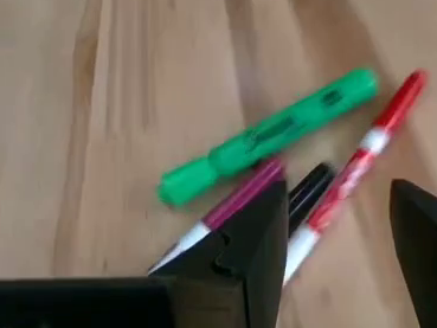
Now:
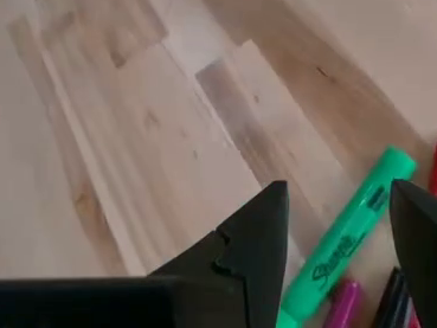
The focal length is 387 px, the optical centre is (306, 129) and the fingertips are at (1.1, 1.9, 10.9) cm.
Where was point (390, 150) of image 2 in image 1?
[358, 68]
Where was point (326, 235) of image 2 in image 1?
[273, 115]
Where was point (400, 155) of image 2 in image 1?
[366, 76]
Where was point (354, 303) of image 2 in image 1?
[272, 178]
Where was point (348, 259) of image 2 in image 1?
[284, 140]
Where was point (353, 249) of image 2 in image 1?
[291, 132]
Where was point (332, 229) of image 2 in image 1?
[280, 112]
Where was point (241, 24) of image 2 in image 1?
out of view
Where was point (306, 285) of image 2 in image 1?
[237, 146]
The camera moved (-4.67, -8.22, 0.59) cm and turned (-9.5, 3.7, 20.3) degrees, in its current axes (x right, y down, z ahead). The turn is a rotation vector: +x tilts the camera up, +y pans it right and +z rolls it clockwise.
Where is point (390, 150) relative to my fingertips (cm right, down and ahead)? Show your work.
Same point in image 1: (358, 68)
Lens distortion: small
Without the rotation = (358, 68) rotated by (9.5, -3.7, -20.3) degrees = (298, -9)
Parallax in y = -9 - 150 = -159 px
Pixels from centre = -9 - 129 = -138 px
Depth = (focal length * move down - pixels from centre * move ahead) / parallax = (387 * (-8.22) - (-138) * 0.59) / (-159) = (-3181.14 - (-81.42)) / (-159) = -3099.72 / (-159) = 19.5 cm
Right of the camera = (x - centre x) * depth / focal length = (390 - 306) * 19.5 / 387 = 4.2 cm
Down from the camera = (y - centre y) * depth / focal length = (150 - 129) * 19.5 / 387 = 1.1 cm
Offset = (right, down, depth) - fingertips = (4.2, 1.1, 19.5) - (1.1, 1.9, 10.9) = (3.1, -0.8, 8.6) cm
Between the fingers? no
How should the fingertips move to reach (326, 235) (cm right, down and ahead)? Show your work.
Same point in image 1: (273, 115)
Lens distortion: small
Without the rotation = (273, 115) rotated by (9.5, -3.7, -20.3) degrees = (233, 68)
Parallax in y = 68 - 235 = -167 px
Pixels from centre = 68 - 129 = -61 px
Depth = (focal length * move down - pixels from centre * move ahead) / parallax = (387 * (-8.22) - (-61) * 0.59) / (-167) = (-3181.14 - (-35.99)) / (-167) = -3145.15 / (-167) = 18.8 cm
Right of the camera = (x - centre x) * depth / focal length = (326 - 306) * 18.8 / 387 = 1.0 cm
Down from the camera = (y - centre y) * depth / focal length = (235 - 129) * 18.8 / 387 = 5.1 cm
Offset = (right, down, depth) - fingertips = (1.0, 5.1, 18.8) - (1.1, 1.9, 10.9) = (-0.1, 3.2, 7.9) cm
Between the fingers? no
